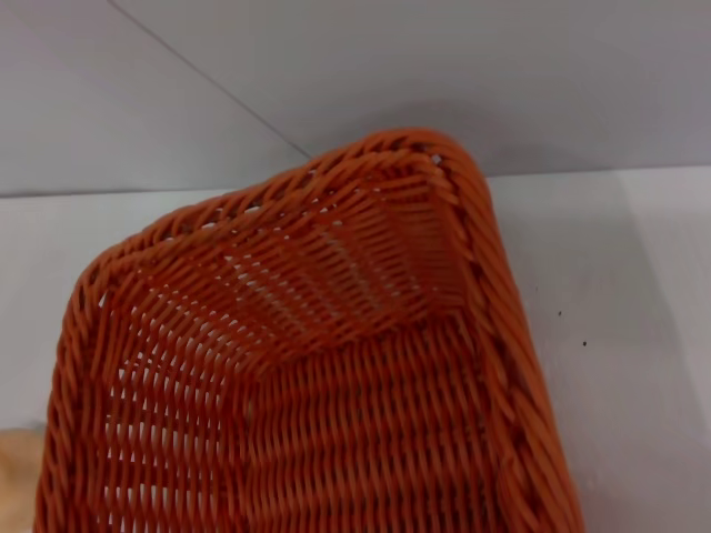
1. Could you estimate how far the orange basket at pixel (334,368) is from the camera, in centimetres?
31.8 cm
2. From where this photo was taken, how far away is pixel (553,83), in centimetres?
23.4 cm
3. Not the pixel distance, the real one: how far is pixel (144,119) from the orange basket at pixel (334,368), in centimetres?
16.1 cm
